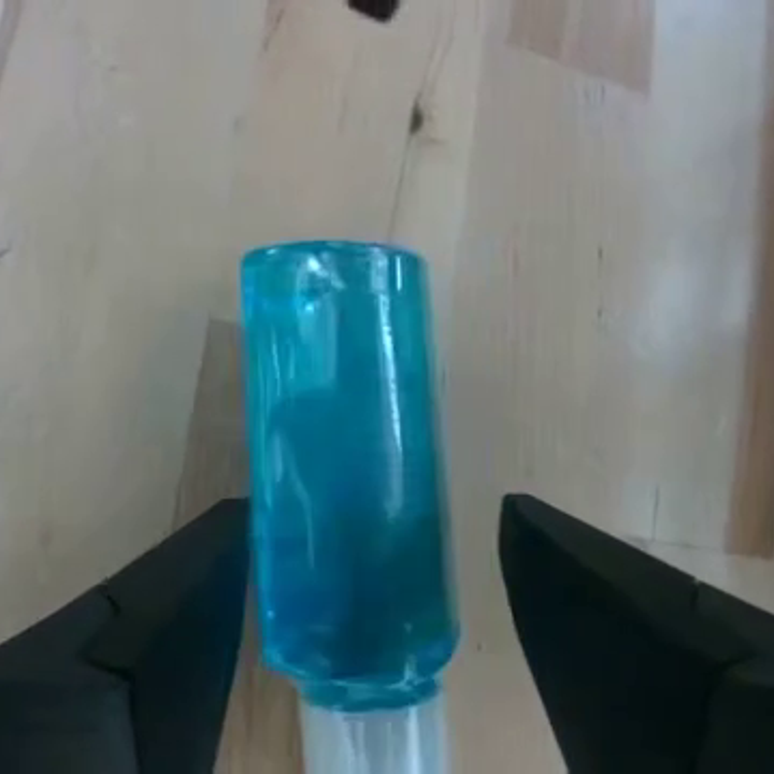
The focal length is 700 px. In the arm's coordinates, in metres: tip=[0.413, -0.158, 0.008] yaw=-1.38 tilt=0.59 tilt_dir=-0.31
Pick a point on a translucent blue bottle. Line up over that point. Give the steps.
Translucent blue bottle: pixel (349, 508)
Spot straight below the gripper: (382, 515)
Error right in the picture ~ -0.011 m
Error up in the picture ~ 0.001 m
Picture right, in the arm's axes = (cos(yaw), sin(yaw)) = (cos(-1.38), sin(-1.38)) = (0.190, -0.982)
Picture up, in the arm's axes = (-sin(yaw), cos(yaw)) = (0.982, 0.190)
Move = error right * picture right + error up * picture up = -0.011 * (0.190, -0.982) + 0.001 * (0.982, 0.190) = (-0.001, 0.011) m
New position = tip + move = (0.413, -0.158) + (-0.001, 0.011) = (0.412, -0.147) m
Length of the move = sqrt((-0.001)**2 + 0.011**2) = 0.011 m
Lined up before the move (within 0.02 m)? 0.011 < 0.02, so yes
